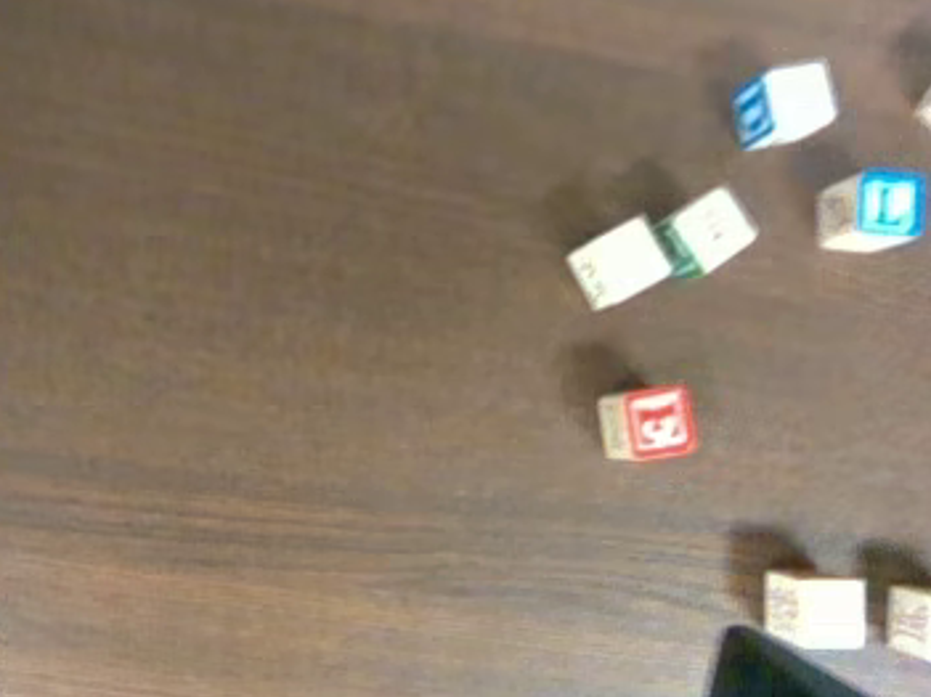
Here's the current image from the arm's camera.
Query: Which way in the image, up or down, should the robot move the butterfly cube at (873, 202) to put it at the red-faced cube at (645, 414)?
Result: Down.
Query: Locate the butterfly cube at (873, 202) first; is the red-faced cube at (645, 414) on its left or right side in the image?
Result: Left.
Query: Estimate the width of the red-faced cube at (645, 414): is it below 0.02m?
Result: No.
